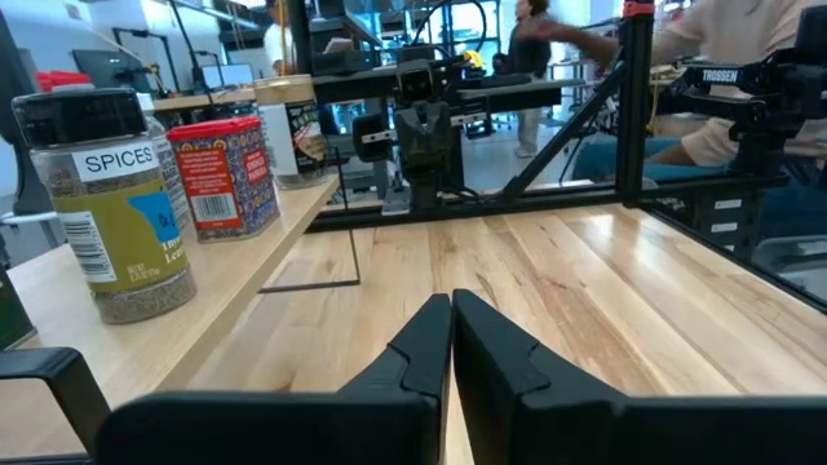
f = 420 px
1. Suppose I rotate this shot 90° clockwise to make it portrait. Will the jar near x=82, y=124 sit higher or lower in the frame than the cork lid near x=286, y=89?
higher
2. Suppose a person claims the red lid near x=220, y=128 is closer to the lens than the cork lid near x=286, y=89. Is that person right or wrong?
right
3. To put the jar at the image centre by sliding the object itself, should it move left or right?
right
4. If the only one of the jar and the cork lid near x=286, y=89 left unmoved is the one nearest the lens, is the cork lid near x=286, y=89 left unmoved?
no
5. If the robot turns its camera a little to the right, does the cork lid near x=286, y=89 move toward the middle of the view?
no
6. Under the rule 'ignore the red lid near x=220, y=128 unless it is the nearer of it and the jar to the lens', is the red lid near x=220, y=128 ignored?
yes
